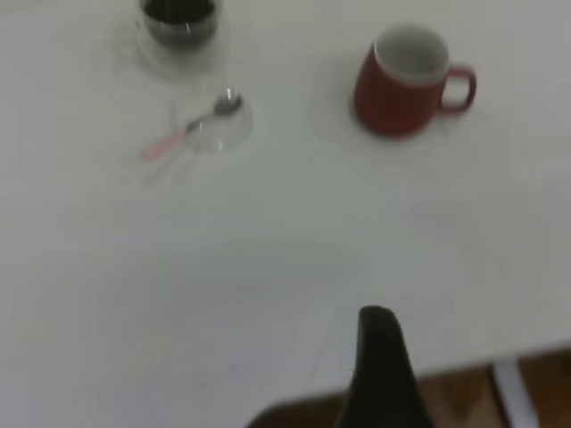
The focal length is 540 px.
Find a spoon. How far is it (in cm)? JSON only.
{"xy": [228, 102], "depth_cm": 60.6}
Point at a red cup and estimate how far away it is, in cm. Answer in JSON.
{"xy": [407, 70], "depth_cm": 57.0}
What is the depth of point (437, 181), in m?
0.590
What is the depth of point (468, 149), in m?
0.615
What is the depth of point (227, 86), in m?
0.620
